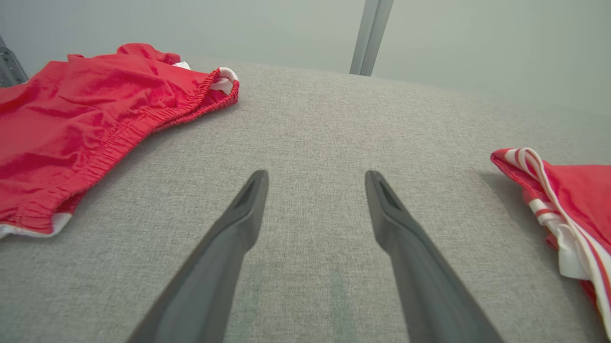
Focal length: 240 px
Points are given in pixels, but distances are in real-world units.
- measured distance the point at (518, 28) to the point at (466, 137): 639 mm
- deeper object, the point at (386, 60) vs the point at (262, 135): the point at (386, 60)
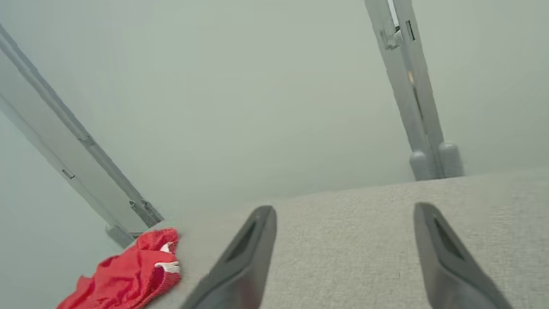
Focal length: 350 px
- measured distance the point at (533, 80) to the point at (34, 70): 1270 mm
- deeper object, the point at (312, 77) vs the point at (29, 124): the point at (29, 124)
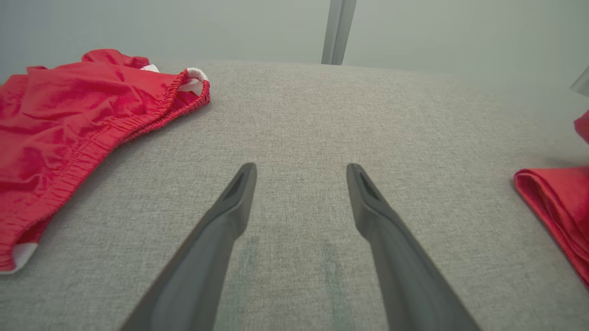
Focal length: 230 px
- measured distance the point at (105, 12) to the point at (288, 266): 744 mm
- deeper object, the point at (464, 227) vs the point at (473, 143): the point at (473, 143)
